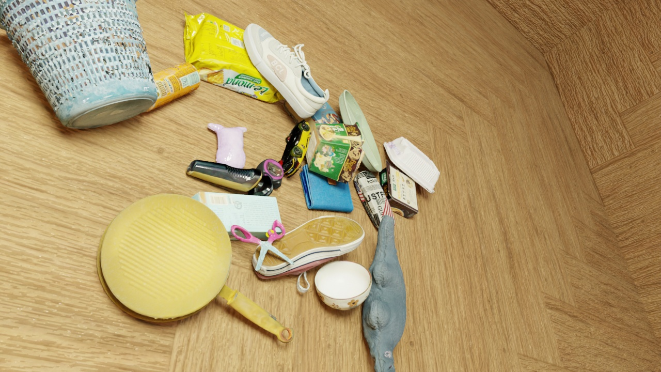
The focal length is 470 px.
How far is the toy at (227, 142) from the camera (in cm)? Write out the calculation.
Edge pixels: (233, 127), (233, 167)
Actual span ≈ 8.1 cm
Span in the image = 167 - 127 = 40 px
Depth = focal length · actual span / span in the image = 470 · 8.1 / 40 = 95.2 cm
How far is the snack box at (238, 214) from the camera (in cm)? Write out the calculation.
Edge pixels: (192, 198), (277, 205)
Actual span ≈ 15.9 cm
Span in the image = √((277 - 192)² + (205 - 198)²) = 85 px
Depth = focal length · actual span / span in the image = 470 · 15.9 / 85 = 87.9 cm
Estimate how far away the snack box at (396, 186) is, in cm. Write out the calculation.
Edge pixels: (388, 161), (412, 216)
Actual span ≈ 16.1 cm
Span in the image = √((412 - 388)² + (216 - 161)²) = 60 px
Depth = focal length · actual span / span in the image = 470 · 16.1 / 60 = 126.1 cm
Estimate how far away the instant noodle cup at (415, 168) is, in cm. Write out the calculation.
Edge pixels: (384, 142), (435, 184)
Actual span ≈ 18.7 cm
Span in the image = √((435 - 384)² + (184 - 142)²) = 66 px
Depth = focal length · actual span / span in the image = 470 · 18.7 / 66 = 133.2 cm
